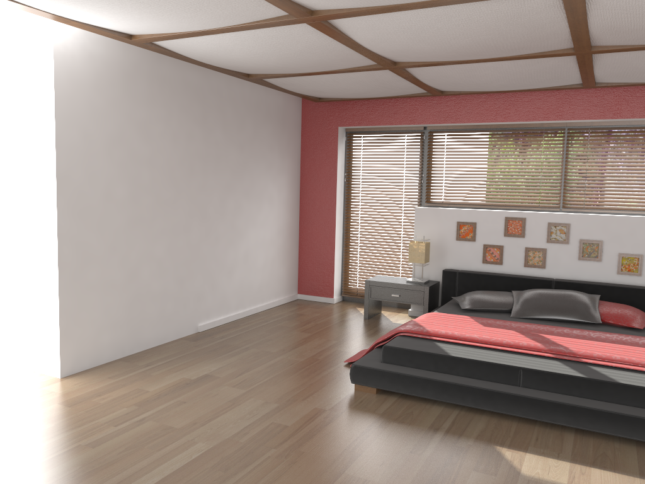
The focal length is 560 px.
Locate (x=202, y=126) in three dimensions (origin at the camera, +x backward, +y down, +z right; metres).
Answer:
(-5.14, -1.06, -1.11)

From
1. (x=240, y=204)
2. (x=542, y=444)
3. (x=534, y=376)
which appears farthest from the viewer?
(x=240, y=204)

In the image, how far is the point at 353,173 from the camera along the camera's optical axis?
21.9 ft

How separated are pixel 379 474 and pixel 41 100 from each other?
3.24 meters

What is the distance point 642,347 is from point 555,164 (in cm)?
233

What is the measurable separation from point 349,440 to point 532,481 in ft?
3.14

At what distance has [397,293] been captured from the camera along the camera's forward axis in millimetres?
5799

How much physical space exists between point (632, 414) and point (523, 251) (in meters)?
2.68

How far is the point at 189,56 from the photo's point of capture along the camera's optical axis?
14.0 feet

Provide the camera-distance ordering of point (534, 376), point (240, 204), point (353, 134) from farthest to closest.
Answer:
point (353, 134) > point (240, 204) > point (534, 376)

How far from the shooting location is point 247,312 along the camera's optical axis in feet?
19.6

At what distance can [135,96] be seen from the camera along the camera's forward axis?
4397mm

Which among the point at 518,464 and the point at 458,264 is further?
the point at 458,264

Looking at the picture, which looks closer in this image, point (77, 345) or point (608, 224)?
point (77, 345)

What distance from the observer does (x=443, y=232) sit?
5.97 m

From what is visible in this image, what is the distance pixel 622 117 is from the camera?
205 inches

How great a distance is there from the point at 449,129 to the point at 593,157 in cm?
149

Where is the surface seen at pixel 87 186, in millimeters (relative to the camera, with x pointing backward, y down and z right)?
(-4051, -400, -1706)

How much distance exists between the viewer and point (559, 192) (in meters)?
5.68

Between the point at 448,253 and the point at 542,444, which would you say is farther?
the point at 448,253

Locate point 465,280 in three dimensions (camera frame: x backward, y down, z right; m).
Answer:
(-5.72, 0.39, 1.46)

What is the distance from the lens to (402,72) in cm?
464

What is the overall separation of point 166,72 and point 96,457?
3125 millimetres
